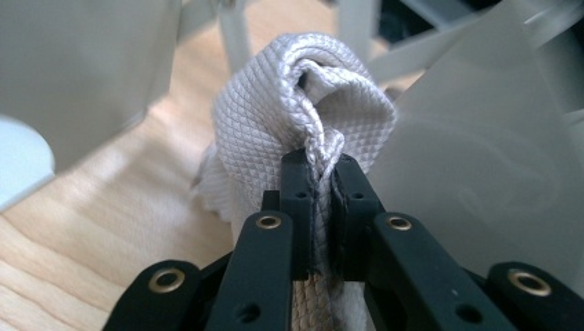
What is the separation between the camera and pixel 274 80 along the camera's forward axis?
0.308 ft

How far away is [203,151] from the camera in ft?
0.636

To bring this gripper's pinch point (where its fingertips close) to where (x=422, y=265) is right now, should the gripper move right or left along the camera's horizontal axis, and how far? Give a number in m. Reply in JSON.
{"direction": "right", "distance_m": 0.016}

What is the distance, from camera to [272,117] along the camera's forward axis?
97 mm

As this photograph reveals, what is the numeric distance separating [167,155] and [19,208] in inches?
2.85

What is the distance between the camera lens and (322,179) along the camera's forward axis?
92 mm

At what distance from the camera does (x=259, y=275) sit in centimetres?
5.6

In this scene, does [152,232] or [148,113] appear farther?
[148,113]

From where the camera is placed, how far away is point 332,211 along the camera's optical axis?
0.089 meters

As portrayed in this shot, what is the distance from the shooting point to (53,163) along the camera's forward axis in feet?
0.507

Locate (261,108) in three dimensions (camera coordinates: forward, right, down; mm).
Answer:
(97, -10, -19)

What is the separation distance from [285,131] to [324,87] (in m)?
0.019

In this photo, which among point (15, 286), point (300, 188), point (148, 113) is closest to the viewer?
point (300, 188)

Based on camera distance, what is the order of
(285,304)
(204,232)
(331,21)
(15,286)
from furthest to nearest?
(331,21)
(204,232)
(15,286)
(285,304)

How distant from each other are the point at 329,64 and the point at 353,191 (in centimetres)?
4.5

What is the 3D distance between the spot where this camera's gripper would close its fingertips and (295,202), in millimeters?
37

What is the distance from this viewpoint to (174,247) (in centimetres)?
16.0

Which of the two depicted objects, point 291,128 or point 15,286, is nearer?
point 291,128

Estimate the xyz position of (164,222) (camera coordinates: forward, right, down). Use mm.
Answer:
(164, -70, 31)

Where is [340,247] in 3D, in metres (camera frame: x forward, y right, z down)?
(0.081, 0.013, 0.022)

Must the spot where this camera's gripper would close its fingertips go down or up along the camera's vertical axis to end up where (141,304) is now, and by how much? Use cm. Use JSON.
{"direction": "down", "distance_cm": 1.8}

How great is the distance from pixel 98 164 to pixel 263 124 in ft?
0.385

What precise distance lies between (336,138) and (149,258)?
117 mm

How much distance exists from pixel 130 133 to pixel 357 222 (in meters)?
0.157

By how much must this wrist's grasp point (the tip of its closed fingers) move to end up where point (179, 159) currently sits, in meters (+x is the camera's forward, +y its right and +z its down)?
(0.072, -0.078, -0.010)

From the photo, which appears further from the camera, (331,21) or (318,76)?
(331,21)

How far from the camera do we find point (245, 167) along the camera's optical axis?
10.1 centimetres
